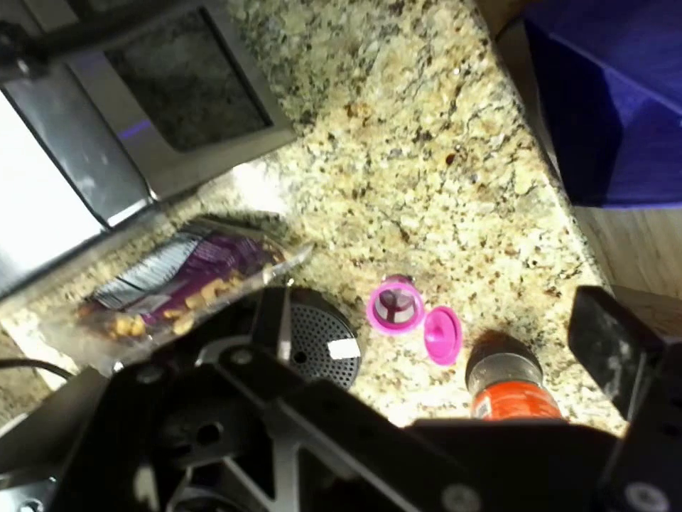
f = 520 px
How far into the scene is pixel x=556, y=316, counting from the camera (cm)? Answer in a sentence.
Its depth is about 50.2 centimeters.
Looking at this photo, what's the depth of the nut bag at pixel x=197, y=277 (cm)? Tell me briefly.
About 43.8 centimeters.
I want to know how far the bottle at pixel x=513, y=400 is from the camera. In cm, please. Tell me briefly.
40.5 centimeters.
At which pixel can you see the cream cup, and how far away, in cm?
This photo doesn't show any cream cup.
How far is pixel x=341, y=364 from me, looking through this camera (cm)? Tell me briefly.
Around 51.6 centimeters.
